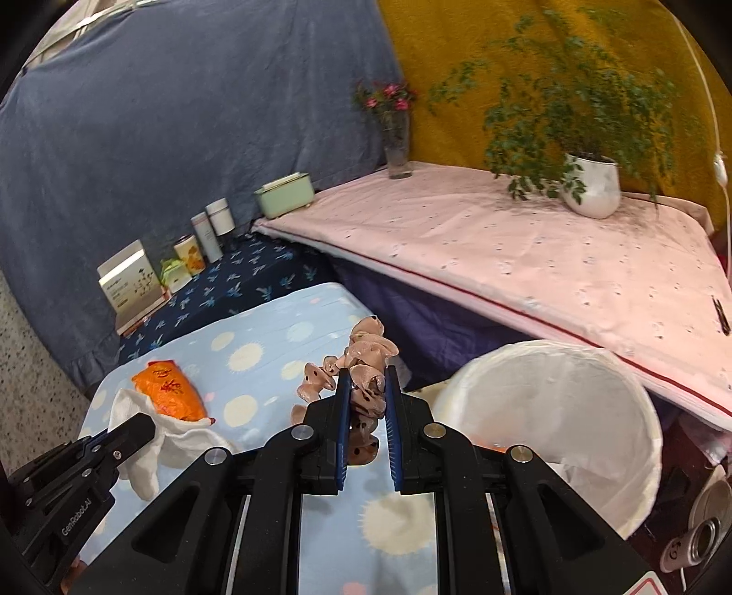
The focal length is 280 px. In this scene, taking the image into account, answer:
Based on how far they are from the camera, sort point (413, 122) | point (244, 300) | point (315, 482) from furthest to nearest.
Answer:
point (413, 122), point (244, 300), point (315, 482)

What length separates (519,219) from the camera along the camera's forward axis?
52.5 centimetres

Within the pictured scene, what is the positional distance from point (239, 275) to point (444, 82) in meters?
0.739

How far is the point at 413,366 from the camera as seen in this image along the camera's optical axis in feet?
2.826

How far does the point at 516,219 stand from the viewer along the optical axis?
0.528 m

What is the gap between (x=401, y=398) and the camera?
92mm

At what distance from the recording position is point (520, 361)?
29.4cm

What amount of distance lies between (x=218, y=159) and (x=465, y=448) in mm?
1111

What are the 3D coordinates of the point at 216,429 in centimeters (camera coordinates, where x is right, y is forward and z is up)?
(-19.8, 30.9, -15.9)

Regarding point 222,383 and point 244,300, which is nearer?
point 222,383

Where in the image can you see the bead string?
(362, 366)

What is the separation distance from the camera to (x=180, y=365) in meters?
0.434

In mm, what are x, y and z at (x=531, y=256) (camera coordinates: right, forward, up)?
(270, 407, 85)

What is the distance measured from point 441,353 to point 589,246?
0.489 metres

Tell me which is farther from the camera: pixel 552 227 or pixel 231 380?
pixel 552 227

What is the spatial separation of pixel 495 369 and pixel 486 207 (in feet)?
1.516

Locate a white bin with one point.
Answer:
(641, 412)

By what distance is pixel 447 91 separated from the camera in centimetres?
42.5

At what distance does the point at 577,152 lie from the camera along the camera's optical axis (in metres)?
0.462
